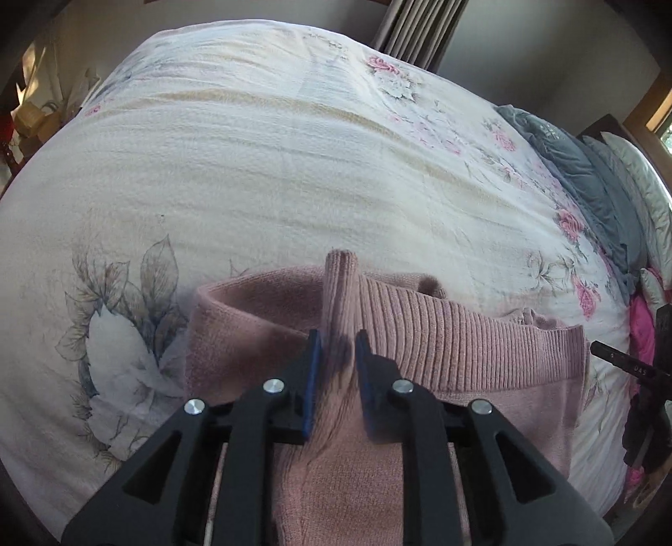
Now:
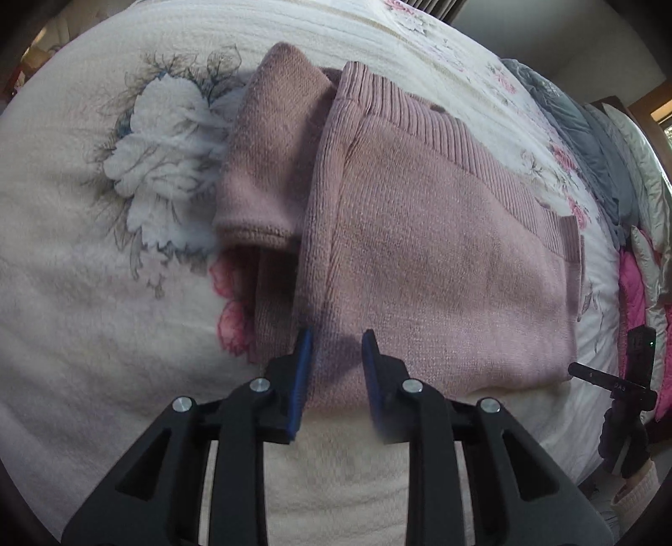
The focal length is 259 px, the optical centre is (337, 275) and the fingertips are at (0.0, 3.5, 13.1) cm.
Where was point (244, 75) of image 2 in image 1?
[184, 302]
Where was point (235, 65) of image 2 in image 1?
[172, 283]
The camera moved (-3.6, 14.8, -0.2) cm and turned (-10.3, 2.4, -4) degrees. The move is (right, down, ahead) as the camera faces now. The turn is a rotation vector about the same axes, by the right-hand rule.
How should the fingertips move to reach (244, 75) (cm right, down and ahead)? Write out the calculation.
Match in image 1: (184, 302)
Lens distortion: too large to triangulate
Depth by eye: about 15.4 cm
Right of the camera: about -7.7 cm
Down from the camera: about -16.4 cm
Offset = (right, down, depth) - fingertips = (-7.7, -16.4, 15.4) - (0.0, 3.5, 13.1) = (-7.7, -19.9, 2.3) cm
Between the fingers? no
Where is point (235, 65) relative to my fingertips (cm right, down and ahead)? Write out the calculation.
Match in image 1: (172, 283)
Lens distortion: too large to triangulate
Depth by eye: about 15.1 cm
Right of the camera: about -8.7 cm
Down from the camera: about -17.9 cm
Offset = (right, down, depth) - fingertips = (-8.7, -17.9, 15.1) - (0.0, 3.5, 13.1) = (-8.7, -21.4, 2.0) cm
Between the fingers? no
